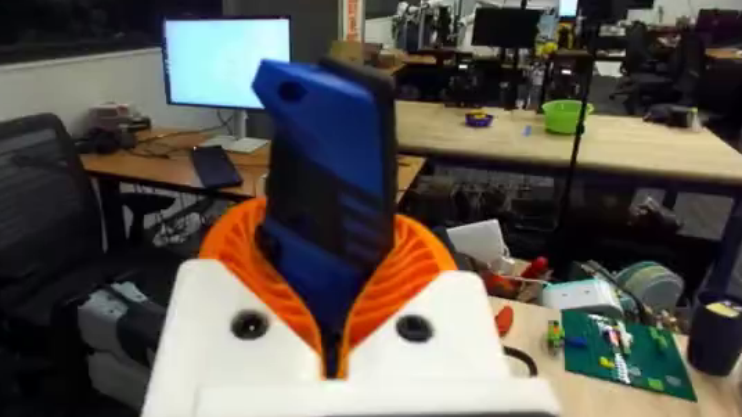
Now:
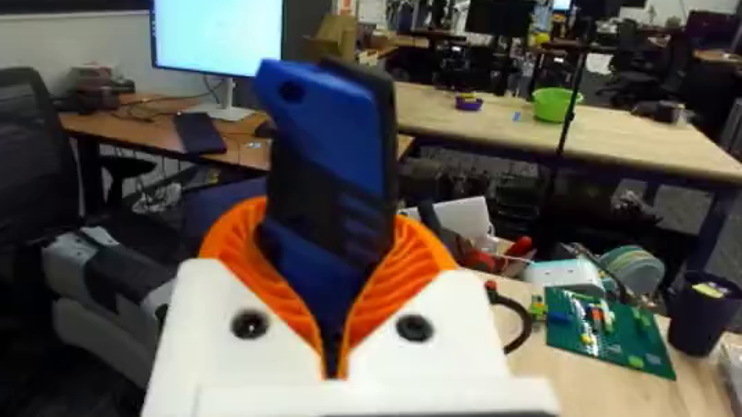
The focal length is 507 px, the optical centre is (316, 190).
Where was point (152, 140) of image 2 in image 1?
[170, 176]
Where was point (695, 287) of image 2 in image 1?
[709, 307]
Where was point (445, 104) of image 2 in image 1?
[455, 122]
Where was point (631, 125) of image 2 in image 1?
[645, 132]
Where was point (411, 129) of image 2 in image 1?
[423, 149]
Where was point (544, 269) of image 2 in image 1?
[561, 291]
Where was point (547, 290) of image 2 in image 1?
[564, 313]
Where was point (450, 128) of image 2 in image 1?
[462, 145]
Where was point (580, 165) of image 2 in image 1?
[595, 175]
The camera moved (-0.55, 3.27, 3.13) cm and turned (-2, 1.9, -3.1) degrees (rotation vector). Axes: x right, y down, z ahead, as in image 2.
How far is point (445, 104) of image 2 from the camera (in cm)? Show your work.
Same point in image 1: (455, 122)
Lens distortion: small
Without the rotation = (455, 122) rotated by (2, -1.9, 3.1) degrees = (442, 112)
Parallax in y = 112 - 104 = 8 px, too small to triangulate
Depth by eye ≈ 251.9 cm
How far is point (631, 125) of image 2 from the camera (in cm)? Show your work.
Same point in image 1: (645, 132)
Lens distortion: small
Without the rotation = (645, 132) rotated by (2, -1.9, 3.1) degrees = (626, 133)
Parallax in y = 133 - 125 = 8 px, too small to triangulate
Depth by eye ≈ 234.9 cm
